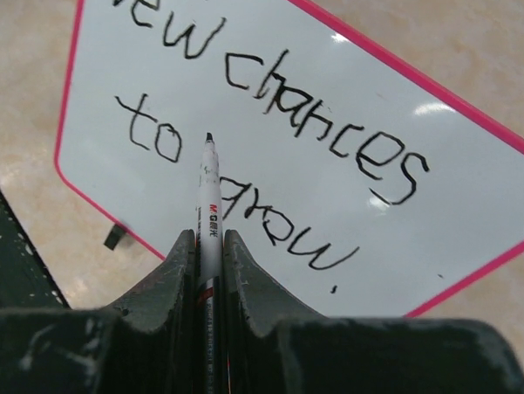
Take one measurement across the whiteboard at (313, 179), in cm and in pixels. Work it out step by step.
Physical size ≈ 34.6 cm
Edge pixels: (76, 25), (470, 281)
Size in pixels = √((470 − 76)² + (281 − 25)²) = 470 px
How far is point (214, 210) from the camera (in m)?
0.147
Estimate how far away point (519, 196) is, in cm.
21.4
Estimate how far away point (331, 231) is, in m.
0.282
